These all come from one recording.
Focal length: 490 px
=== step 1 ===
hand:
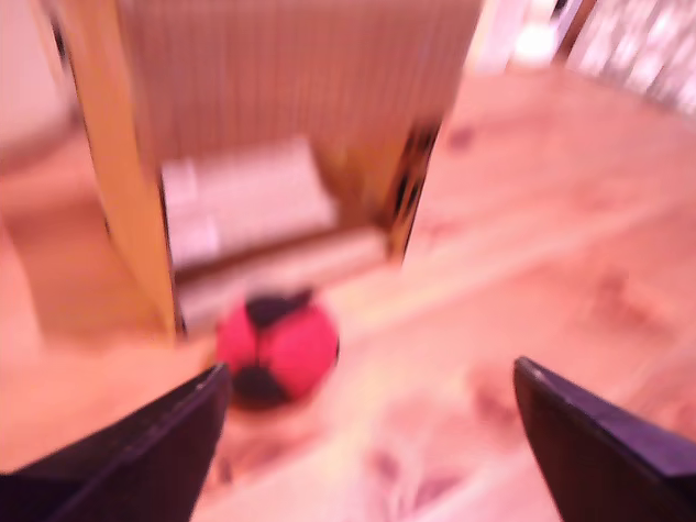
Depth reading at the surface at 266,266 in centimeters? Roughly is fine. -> approx. 28 cm
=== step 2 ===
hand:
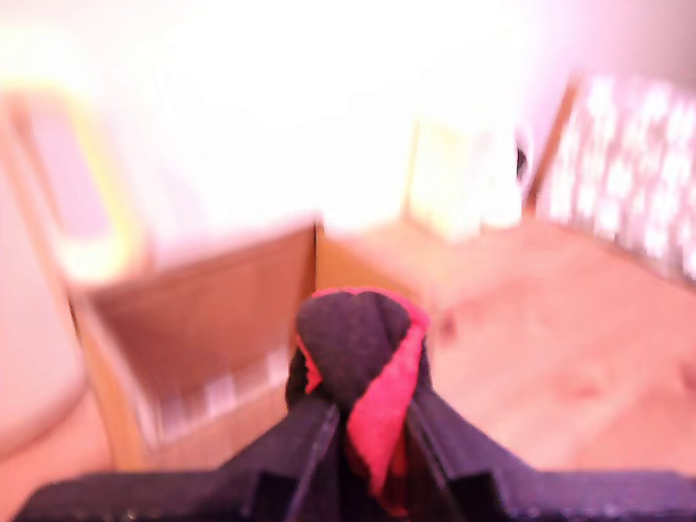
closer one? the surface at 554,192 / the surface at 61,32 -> the surface at 61,32
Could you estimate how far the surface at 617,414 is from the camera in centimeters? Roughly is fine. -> approx. 47 cm
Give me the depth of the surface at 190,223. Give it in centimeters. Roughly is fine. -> approx. 50 cm
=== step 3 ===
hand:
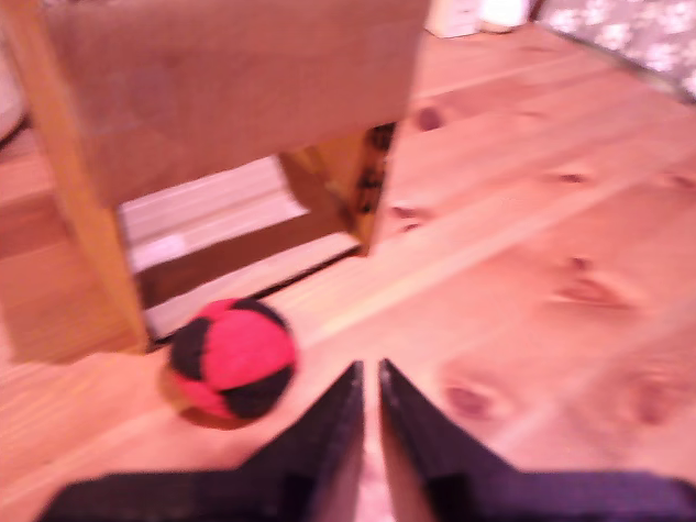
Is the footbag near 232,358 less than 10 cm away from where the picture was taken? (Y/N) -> N
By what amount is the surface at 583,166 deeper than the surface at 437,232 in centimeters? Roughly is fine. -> approx. 9 cm
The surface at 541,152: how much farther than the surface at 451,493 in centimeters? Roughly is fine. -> approx. 39 cm
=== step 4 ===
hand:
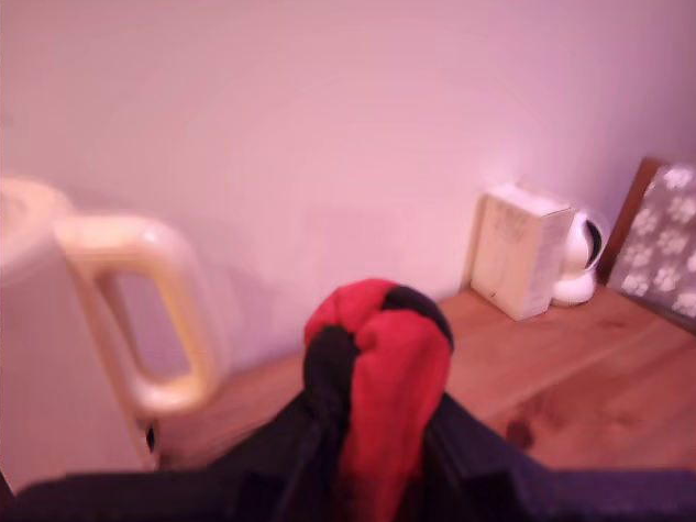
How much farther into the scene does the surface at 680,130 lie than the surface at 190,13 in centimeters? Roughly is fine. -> approx. 39 cm
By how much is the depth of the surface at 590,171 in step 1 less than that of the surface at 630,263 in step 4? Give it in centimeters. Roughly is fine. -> 23 cm
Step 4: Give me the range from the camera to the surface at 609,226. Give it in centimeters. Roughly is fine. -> approx. 70 cm
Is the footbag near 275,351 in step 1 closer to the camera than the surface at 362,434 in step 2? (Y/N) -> N
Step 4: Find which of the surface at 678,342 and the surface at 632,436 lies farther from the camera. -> the surface at 678,342
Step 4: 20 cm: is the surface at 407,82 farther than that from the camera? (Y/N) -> Y
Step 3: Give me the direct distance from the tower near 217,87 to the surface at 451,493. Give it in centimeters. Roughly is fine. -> approx. 16 cm
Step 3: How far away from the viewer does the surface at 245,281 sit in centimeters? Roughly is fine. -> approx. 29 cm
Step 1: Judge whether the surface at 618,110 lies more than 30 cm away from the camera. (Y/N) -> Y
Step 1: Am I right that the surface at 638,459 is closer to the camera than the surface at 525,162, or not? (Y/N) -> Y
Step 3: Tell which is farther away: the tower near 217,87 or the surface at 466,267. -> the surface at 466,267
